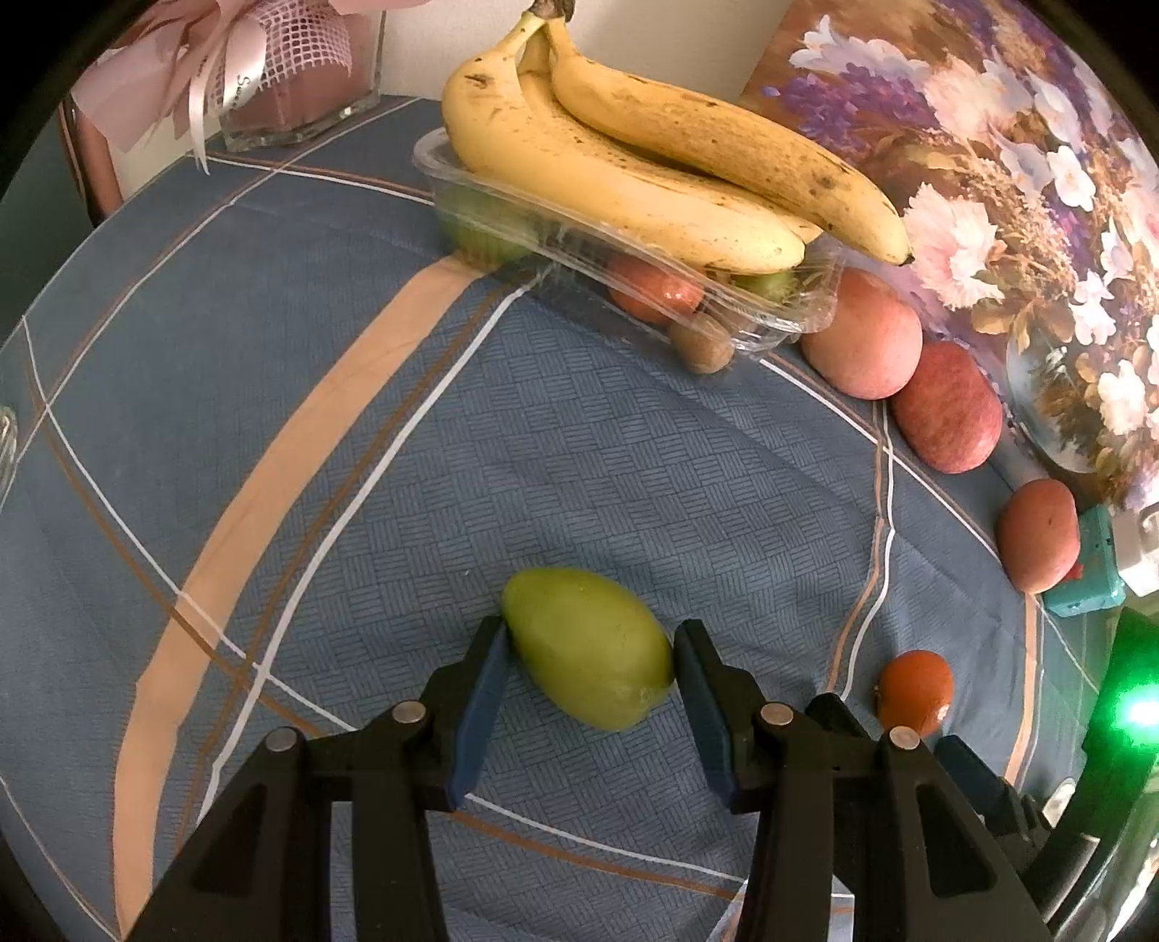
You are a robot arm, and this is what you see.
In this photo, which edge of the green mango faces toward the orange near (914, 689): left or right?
Right
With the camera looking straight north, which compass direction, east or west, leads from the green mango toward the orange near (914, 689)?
East
